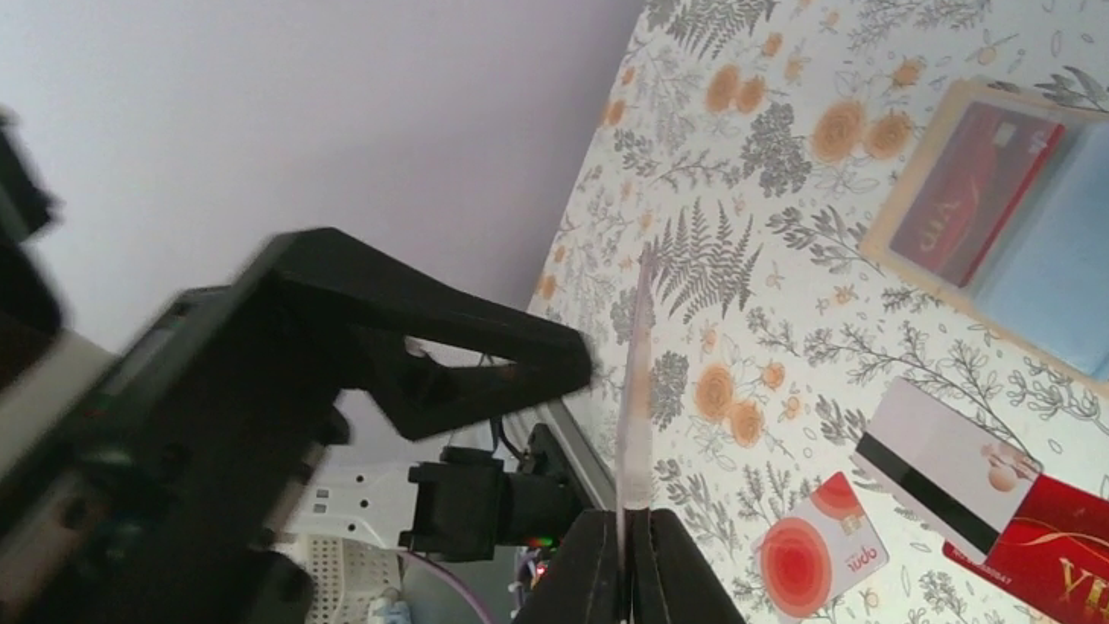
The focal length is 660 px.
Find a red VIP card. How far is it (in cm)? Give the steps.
Pixel: (1088, 560)
Edge pixels: (1045, 613), (1102, 499)
Apparent size = sqrt((1102 - 1045)^2 + (613 - 499)^2) = 127 px
Physical size ≈ 5.3 cm
Depth = focal length * physical size / apparent size = 660 * 5.3 / 127 = 27.5 cm
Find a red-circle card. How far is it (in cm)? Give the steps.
Pixel: (820, 550)
Edge pixels: (789, 515), (841, 593)
Apparent size = sqrt((841 - 789)^2 + (593 - 515)^2) = 94 px
Physical size ≈ 5.1 cm
Depth = focal length * physical size / apparent size = 660 * 5.1 / 94 = 35.8 cm
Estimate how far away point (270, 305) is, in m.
0.159
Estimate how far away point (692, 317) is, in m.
0.509
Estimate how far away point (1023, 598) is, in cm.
27.6
